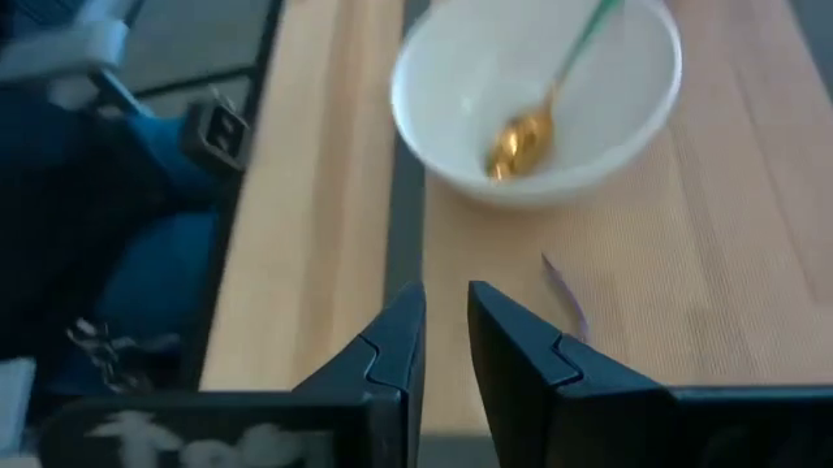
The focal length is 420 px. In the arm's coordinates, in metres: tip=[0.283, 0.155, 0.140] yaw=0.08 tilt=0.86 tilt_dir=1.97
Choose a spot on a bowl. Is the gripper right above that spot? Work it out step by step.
Bowl: pixel (534, 91)
Going straight down, the gripper lands at: (526, 371)
Offset right in the image ≈ 0.028 m
Offset up in the image ≈ 0.180 m
Image right, in the arm's axes = (cos(yaw), sin(yaw)) = (cos(0.08), sin(0.08)) = (0.997, 0.080)
Image up, in the arm's axes = (-sin(yaw), cos(yaw)) = (-0.080, 0.997)
Move = offset right · image right + offset up · image up = 0.028 · (0.997, 0.080) + 0.180 · (-0.080, 0.997) = (0.014, 0.182) m
Target = tip + move = (0.283, 0.155) + (0.014, 0.182) = (0.297, 0.337) m
Length of the move = √(0.014² + 0.182²) = 0.183 m
Lined up (within 0.02 m)? 0.183 ≥ 0.02, so no
